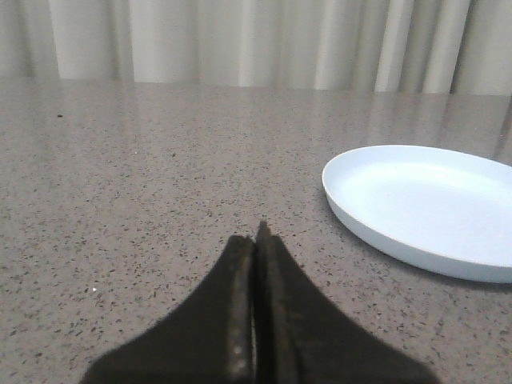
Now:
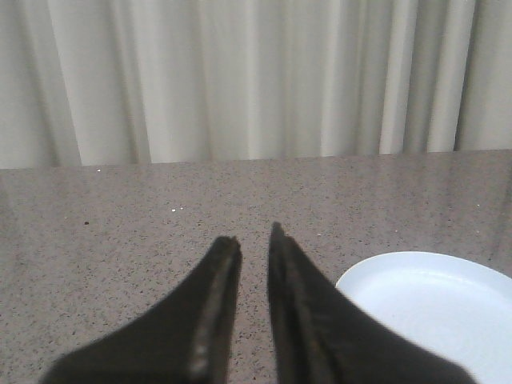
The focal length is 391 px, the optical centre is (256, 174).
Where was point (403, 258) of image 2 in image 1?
[399, 154]
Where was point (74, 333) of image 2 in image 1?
[34, 190]
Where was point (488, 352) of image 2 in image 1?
[488, 231]
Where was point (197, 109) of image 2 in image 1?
[187, 25]
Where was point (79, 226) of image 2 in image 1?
[50, 117]
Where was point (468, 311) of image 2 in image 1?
[466, 201]
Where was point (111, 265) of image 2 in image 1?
[83, 146]
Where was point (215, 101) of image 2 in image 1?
[208, 18]
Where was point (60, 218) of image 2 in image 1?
[30, 110]
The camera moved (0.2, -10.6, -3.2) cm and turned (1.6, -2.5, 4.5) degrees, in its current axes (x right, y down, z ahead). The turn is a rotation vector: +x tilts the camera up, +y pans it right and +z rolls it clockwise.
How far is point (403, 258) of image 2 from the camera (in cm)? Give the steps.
Same point in image 1: (399, 154)
Lens distortion: small
With the camera's turn undone = (399, 154) rotated by (-1.6, 2.5, -4.5) degrees = (417, 153)
Shift in y = 153 - 258 = -105 px
Pixels from centre = 153 - 174 = -21 px
Depth = (focal length * move down - pixels from centre * move ahead) / shift = (391 * (-10.6) - (-21) * (-3.2)) / (-105) = (-4144.6 - 67.2) / (-105) = -4211.8 / (-105) = 40.1 cm
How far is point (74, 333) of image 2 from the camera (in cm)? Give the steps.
Same point in image 1: (34, 190)
Lens distortion: small
With the camera's turn undone = (34, 190) rotated by (-1.6, 2.5, -4.5) degrees = (58, 217)
Shift in y = 217 - 333 = -116 px
Pixels from centre = 217 - 174 = 43 px
Depth = (focal length * move down - pixels from centre * move ahead) / shift = (391 * (-10.6) - 43 * (-3.2)) / (-116) = (-4144.6 - (-137.6)) / (-116) = -4007 / (-116) = 34.5 cm
